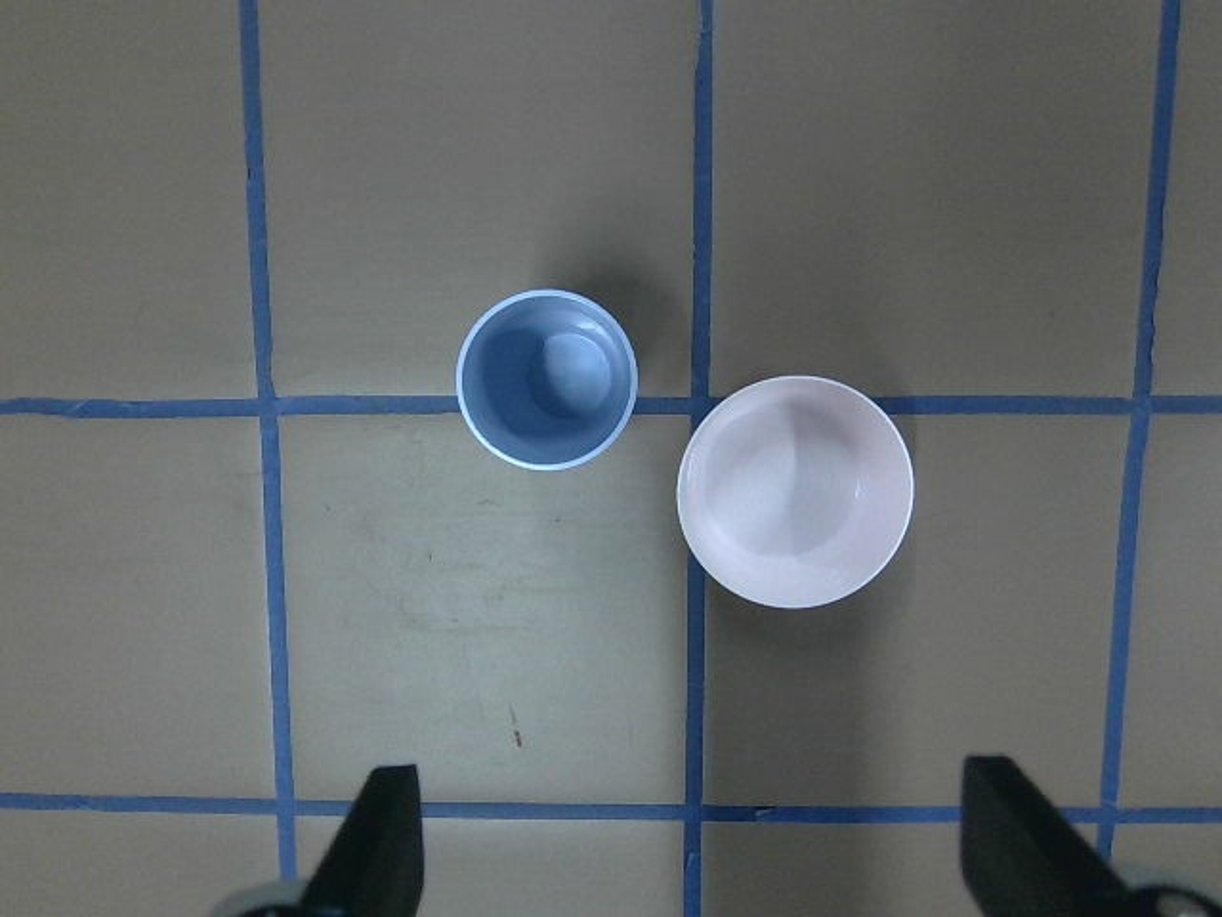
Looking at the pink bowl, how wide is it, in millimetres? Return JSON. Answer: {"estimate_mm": 119}
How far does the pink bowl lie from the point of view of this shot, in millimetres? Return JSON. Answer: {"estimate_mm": 487}
